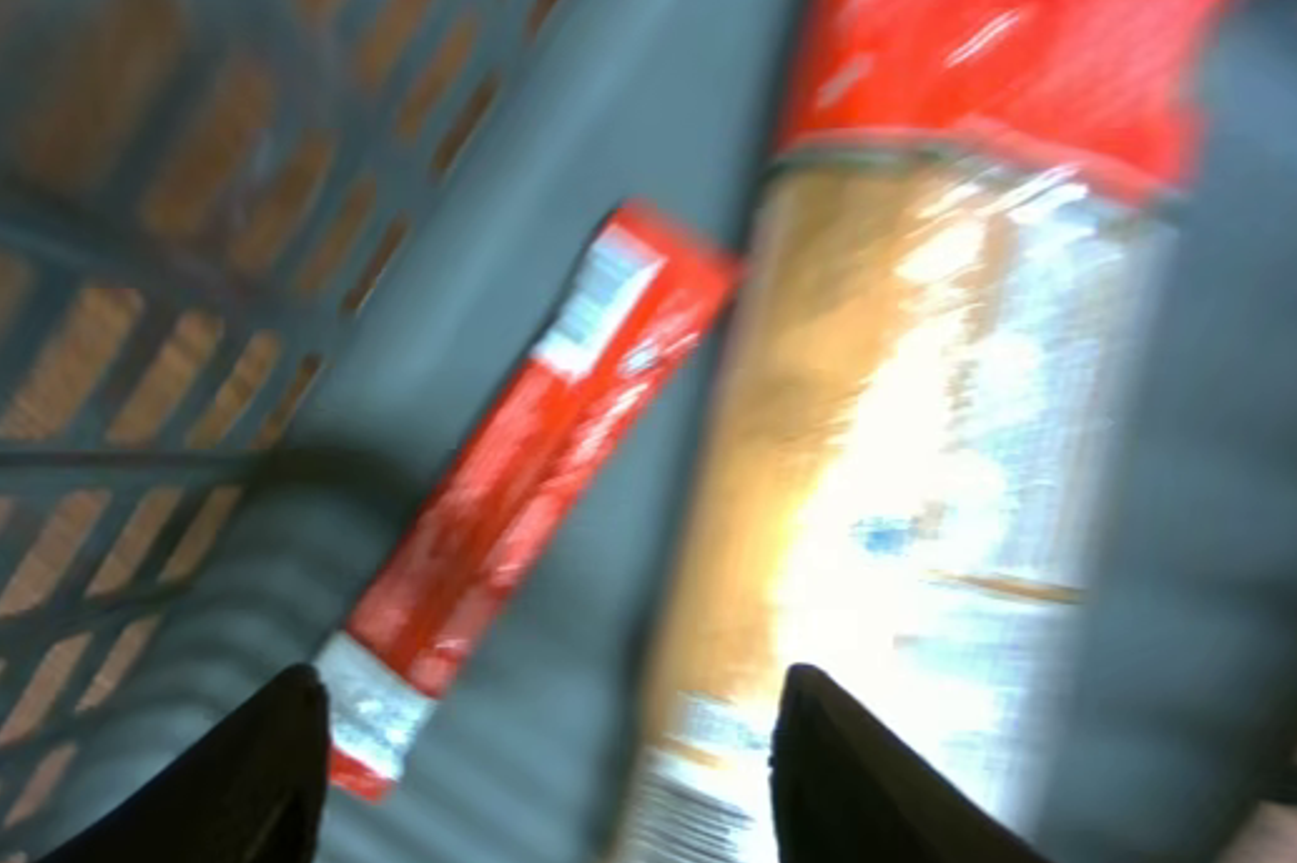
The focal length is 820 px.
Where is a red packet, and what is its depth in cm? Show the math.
Location: (651, 289)
Edge pixels: (453, 468), (551, 534)
Size in pixels = √((551 − 453)² + (534 − 468)²) = 118 px
True size ≈ 2.8 cm
Distance = focal length × true size / size in pixels = 820 × 2.8 / 118 = 19.5 cm
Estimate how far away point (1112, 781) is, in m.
0.194
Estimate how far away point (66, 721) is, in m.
0.172
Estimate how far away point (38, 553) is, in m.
0.132
